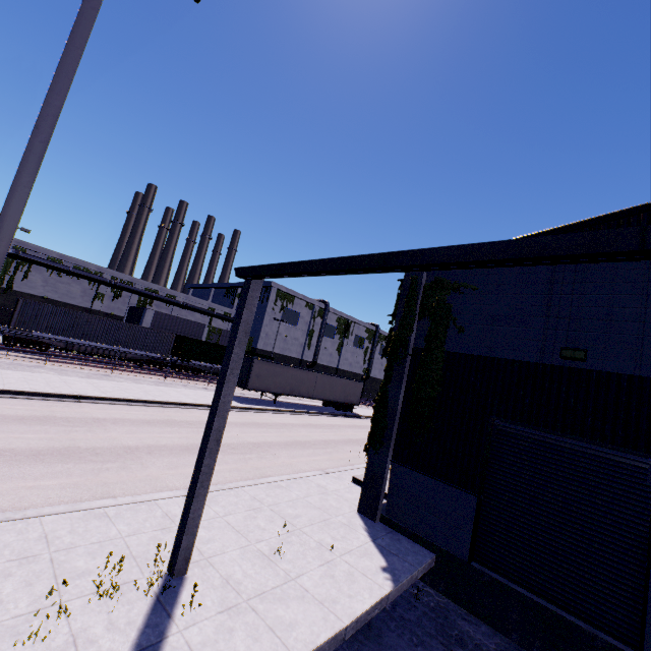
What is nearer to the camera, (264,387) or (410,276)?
(410,276)

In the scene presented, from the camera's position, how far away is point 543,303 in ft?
26.6

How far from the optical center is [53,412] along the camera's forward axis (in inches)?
529

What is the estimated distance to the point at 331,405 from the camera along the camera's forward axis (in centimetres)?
3672

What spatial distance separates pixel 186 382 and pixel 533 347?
29024 mm

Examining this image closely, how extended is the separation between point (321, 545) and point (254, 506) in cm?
217

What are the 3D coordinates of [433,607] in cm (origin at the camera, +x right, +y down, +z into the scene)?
(264, 687, 792)

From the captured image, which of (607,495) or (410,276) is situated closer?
(607,495)

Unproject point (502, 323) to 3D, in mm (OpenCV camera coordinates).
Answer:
(4695, -40, 8609)

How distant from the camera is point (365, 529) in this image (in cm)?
880

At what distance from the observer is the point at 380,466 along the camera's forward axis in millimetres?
9680

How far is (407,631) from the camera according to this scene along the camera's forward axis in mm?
6812

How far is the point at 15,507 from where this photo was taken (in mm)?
6758

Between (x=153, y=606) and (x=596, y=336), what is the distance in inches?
383

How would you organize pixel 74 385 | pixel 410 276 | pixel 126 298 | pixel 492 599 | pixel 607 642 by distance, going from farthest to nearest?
1. pixel 126 298
2. pixel 74 385
3. pixel 410 276
4. pixel 492 599
5. pixel 607 642

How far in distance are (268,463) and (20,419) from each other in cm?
908

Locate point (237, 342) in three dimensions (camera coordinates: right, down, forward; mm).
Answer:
(-1612, 308, 5965)

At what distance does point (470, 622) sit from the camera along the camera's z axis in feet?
25.5

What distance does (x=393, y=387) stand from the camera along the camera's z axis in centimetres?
1007

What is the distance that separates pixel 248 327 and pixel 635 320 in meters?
8.05

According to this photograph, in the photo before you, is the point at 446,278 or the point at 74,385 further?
the point at 74,385

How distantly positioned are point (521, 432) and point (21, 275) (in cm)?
5165

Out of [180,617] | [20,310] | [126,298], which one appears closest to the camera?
[180,617]
